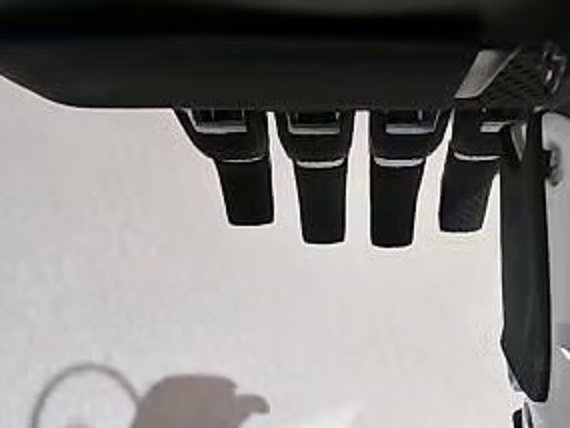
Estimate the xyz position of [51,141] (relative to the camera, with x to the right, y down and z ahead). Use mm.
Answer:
(-237, -72, 710)

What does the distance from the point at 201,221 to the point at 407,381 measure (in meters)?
0.28

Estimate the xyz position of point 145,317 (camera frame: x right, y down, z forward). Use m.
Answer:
(-0.135, 0.101, 0.641)

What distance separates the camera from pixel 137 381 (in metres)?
0.61

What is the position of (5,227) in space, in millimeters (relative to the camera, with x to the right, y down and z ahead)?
(-262, 15, 652)

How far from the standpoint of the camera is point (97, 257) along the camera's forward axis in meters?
0.66

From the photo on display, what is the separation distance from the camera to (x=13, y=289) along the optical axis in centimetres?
62.3

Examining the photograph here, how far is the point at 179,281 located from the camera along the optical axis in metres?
0.67

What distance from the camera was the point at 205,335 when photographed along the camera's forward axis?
646 mm

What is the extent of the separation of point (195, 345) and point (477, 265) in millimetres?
360

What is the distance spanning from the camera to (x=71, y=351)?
0.61 metres

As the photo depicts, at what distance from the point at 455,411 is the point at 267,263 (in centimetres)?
26.2

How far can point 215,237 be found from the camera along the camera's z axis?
27.76 inches

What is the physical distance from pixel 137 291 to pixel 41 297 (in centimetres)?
8.4

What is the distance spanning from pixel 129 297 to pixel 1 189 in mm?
161

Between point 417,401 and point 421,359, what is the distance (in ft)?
0.16

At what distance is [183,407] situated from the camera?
0.60m

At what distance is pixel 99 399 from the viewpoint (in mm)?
590
